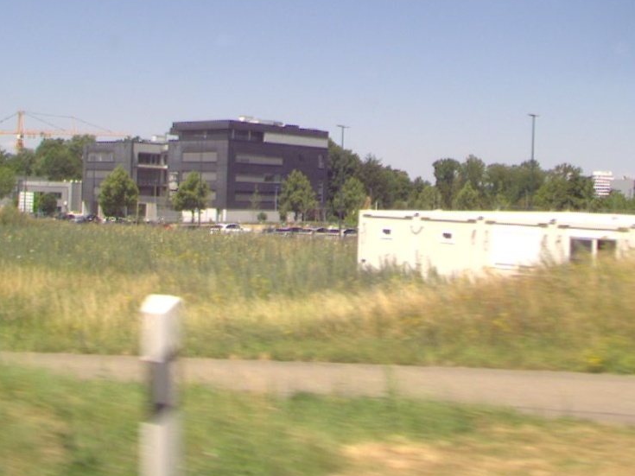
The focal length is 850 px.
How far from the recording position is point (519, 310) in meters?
14.9

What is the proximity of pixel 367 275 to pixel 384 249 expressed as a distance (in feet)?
14.3

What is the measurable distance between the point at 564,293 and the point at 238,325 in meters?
6.30

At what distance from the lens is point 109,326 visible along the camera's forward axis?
60.2ft

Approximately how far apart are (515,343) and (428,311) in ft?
7.06

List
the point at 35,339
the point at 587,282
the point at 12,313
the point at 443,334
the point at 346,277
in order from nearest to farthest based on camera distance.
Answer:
1. the point at 443,334
2. the point at 587,282
3. the point at 35,339
4. the point at 12,313
5. the point at 346,277

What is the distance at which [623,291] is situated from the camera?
46.8 ft

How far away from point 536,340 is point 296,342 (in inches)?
166

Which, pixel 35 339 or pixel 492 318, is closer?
pixel 492 318

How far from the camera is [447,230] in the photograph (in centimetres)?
3444

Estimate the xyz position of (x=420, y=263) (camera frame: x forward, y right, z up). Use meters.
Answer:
(35.28, 4.23, -0.97)

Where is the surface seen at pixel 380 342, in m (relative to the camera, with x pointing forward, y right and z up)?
(14.59, 1.07, -1.69)

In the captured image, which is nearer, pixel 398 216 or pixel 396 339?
pixel 396 339

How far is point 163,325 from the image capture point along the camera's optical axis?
19147mm

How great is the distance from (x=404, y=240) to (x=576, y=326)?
73.7 ft

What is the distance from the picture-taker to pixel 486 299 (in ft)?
53.0

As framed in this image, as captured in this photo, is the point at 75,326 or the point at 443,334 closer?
the point at 443,334

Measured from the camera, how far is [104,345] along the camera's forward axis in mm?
16519

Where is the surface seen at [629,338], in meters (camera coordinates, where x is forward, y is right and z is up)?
(13.01, 4.70, -1.44)

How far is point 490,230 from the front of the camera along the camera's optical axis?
33.2 meters

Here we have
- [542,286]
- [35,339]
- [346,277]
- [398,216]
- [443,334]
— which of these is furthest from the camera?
[398,216]

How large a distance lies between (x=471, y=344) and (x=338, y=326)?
2712 millimetres

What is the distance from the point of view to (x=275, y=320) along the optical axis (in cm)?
1760
